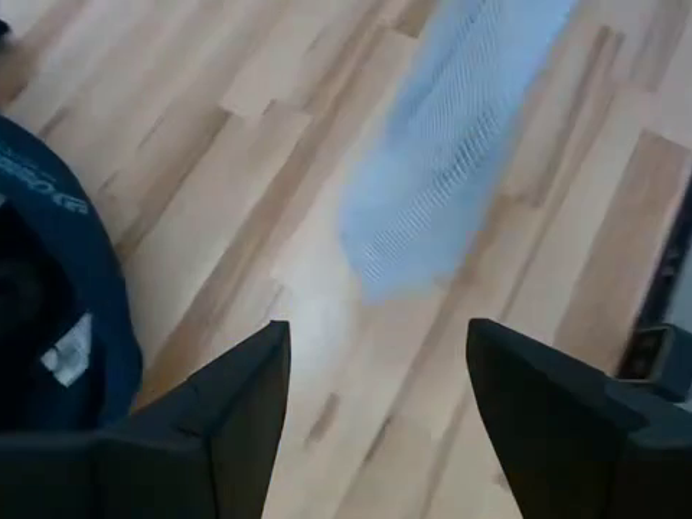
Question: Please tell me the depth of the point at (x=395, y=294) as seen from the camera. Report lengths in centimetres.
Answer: Its depth is about 37.8 centimetres.

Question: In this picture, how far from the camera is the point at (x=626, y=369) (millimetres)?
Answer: Approximately 337 millimetres.

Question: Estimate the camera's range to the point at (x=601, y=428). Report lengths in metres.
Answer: It's roughly 0.061 metres from the lens.

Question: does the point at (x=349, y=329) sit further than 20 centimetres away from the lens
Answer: Yes

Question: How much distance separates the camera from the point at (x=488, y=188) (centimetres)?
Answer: It's roughly 40.6 centimetres from the lens.

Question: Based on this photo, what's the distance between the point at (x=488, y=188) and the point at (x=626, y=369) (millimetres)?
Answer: I get 177 millimetres.

